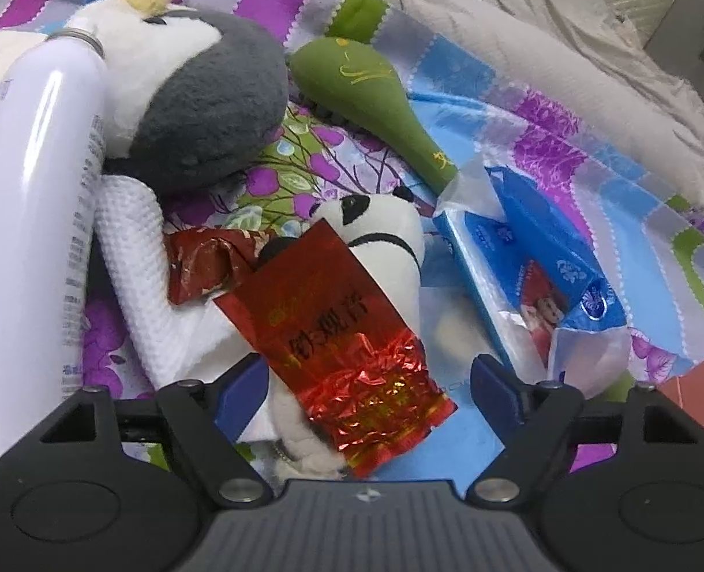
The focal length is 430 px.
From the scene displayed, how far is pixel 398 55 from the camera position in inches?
15.96

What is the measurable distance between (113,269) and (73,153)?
5.6 centimetres

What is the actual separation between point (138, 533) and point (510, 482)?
56 millimetres

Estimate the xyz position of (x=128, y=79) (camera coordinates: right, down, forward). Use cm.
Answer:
(-10.5, -9.4, 16.5)

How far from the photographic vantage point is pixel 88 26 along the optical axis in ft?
0.486

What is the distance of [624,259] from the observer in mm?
370

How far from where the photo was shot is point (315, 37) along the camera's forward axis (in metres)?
0.388

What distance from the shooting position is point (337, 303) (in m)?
0.173

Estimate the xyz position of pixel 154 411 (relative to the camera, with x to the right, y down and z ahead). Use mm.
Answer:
(-45, 29, 88)

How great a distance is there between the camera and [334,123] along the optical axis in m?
0.346

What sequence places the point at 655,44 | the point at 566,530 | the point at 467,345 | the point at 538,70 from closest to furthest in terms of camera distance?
1. the point at 566,530
2. the point at 467,345
3. the point at 538,70
4. the point at 655,44

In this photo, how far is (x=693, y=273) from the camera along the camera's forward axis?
0.417 metres

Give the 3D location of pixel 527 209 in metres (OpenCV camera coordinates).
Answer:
(0.101, -0.044, 0.234)

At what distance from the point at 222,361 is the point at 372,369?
0.208 ft

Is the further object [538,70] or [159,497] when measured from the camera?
[538,70]

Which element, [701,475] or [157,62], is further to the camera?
[157,62]

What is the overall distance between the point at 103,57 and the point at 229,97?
72mm

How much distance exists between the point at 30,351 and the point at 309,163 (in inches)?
8.81

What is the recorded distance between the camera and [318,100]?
34.3cm

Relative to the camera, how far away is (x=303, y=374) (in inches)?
7.00

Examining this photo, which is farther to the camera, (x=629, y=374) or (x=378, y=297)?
(x=629, y=374)

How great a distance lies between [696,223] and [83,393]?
26.25 inches

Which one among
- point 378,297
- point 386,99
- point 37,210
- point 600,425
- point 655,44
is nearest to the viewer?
point 600,425
